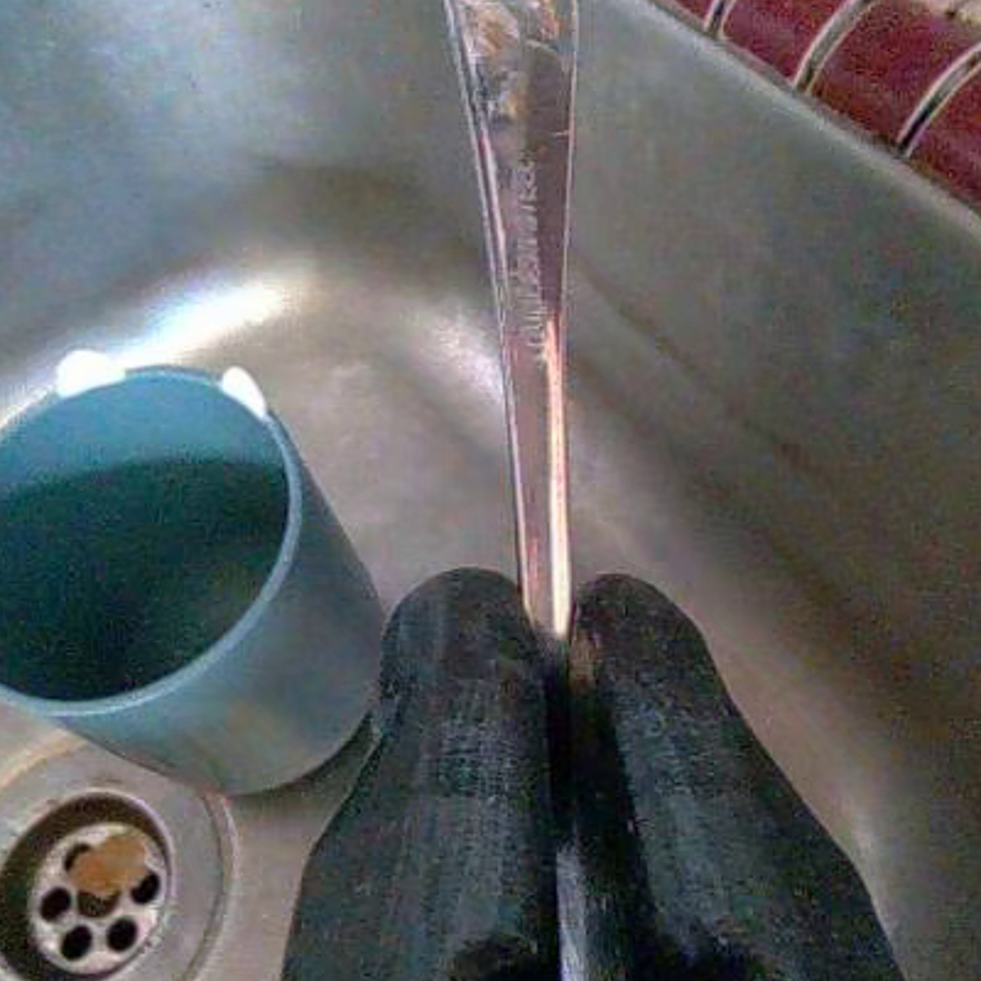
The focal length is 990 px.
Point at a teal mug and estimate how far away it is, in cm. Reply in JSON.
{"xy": [217, 673], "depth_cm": 18.5}
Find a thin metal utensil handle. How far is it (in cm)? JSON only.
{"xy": [511, 20], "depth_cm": 9.5}
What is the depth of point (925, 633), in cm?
20.3
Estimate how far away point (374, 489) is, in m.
0.302
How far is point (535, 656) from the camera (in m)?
0.085
